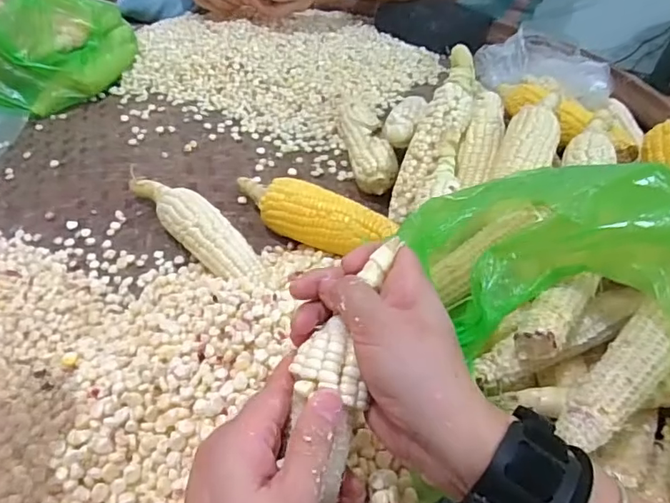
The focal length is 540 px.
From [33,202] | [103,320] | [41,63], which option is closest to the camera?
[103,320]

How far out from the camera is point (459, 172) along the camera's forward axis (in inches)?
22.02

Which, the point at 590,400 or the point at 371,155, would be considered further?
the point at 371,155

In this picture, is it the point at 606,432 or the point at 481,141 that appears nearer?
the point at 606,432

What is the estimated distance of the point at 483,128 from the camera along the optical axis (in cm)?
58.7

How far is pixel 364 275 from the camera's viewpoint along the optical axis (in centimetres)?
31.8

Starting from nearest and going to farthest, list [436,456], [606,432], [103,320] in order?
[436,456]
[606,432]
[103,320]

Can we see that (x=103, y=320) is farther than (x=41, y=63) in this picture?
No

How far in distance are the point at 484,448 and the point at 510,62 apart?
2.005ft

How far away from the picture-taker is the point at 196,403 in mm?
377

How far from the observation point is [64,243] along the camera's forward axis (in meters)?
0.554

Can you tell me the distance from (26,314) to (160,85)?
444 millimetres

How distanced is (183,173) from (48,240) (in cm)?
16.5

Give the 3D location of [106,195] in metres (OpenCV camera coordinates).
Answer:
(-0.259, -0.064, 0.610)

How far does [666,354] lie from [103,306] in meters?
0.442

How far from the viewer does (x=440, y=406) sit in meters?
0.257

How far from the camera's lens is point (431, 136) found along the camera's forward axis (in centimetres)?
56.6

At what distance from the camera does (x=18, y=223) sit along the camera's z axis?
57.7 centimetres

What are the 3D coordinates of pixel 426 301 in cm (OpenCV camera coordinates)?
(4.9, 2.7, 29.0)

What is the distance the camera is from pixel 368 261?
1.060ft

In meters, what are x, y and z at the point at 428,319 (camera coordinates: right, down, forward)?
(0.049, 0.035, 0.279)

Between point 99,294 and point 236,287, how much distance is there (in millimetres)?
147

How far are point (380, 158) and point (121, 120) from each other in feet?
1.239
